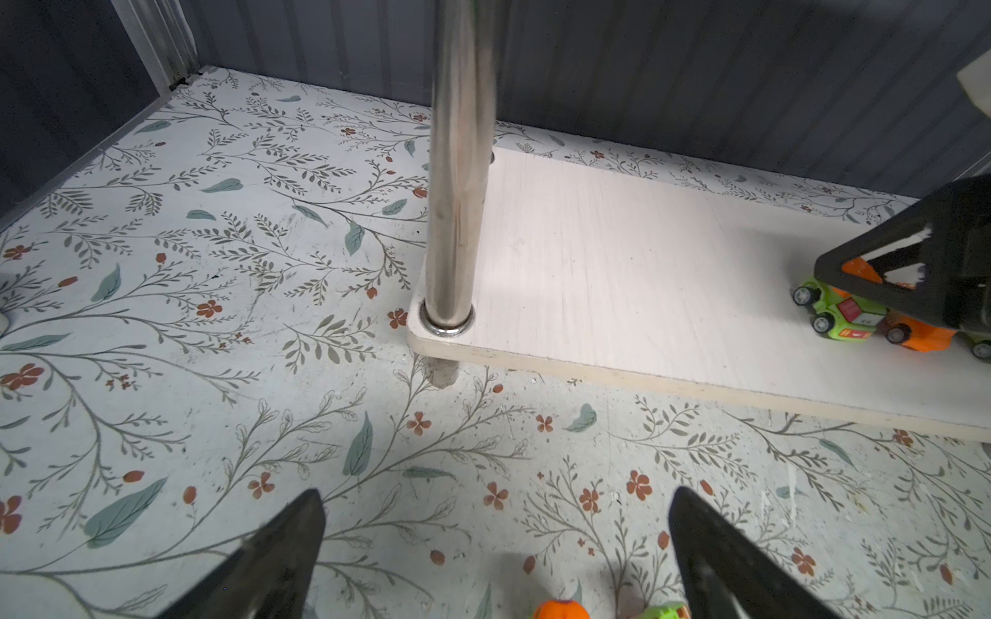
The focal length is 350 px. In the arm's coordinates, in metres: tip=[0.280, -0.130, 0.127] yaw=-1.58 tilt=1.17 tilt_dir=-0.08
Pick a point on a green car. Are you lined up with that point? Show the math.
Green car: at (848, 316)
Spot straight below the gripper: (456, 566)
Offset right in the picture ≈ 0.235 m
Offset up in the picture ≈ 0.117 m
Picture right, in the arm's axes = (cos(yaw), sin(yaw)) = (cos(-1.58), sin(-1.58)) = (-0.009, -1.000)
Picture up, in the arm's axes = (-sin(yaw), cos(yaw)) = (1.000, -0.009)
Move = offset right × picture right + offset up × picture up = 0.235 × (-0.009, -1.000) + 0.117 × (1.000, -0.009) = (0.115, -0.236) m
Goal = tip + move = (0.280, -0.130) + (0.115, -0.236) = (0.395, -0.366) m
Distance to move = √(0.115² + (-0.236)²) = 0.263 m
Lined up (within 0.02 m)? 0.263 ≥ 0.02, so no
